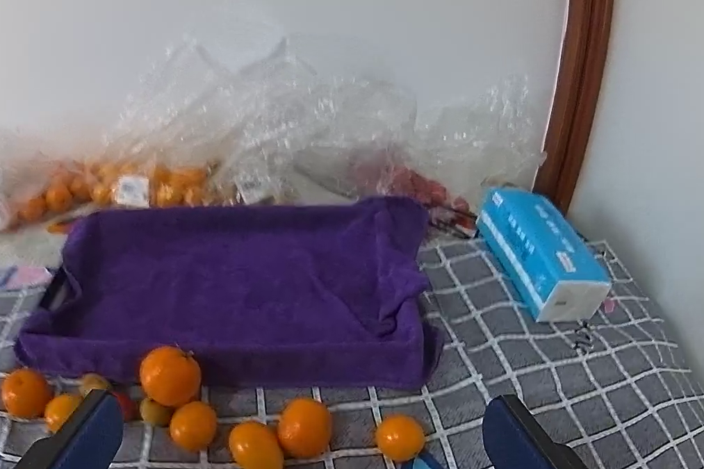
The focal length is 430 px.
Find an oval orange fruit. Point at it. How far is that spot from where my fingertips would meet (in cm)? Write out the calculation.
Where the fingertips would meet: pixel (306, 391), depth ≈ 12.9 cm
Oval orange fruit: pixel (304, 422), depth ≈ 26.1 cm
Ahead = object depth − fingertip depth = 26.1 − 12.9 = 13.2 cm
Right of the fingertips ≈ 0.0 cm
Down from the fingertips ≈ 5.8 cm
Total distance = √(ahead² + right² + down²) = √(13.2² + 0.0² + 5.8²) = 14.4 cm
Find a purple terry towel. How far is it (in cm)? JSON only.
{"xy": [278, 297], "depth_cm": 39.5}
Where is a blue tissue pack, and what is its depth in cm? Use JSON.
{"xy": [559, 281], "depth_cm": 33.3}
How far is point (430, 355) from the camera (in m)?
0.33
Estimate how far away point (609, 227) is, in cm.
52.6
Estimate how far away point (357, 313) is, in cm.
37.3
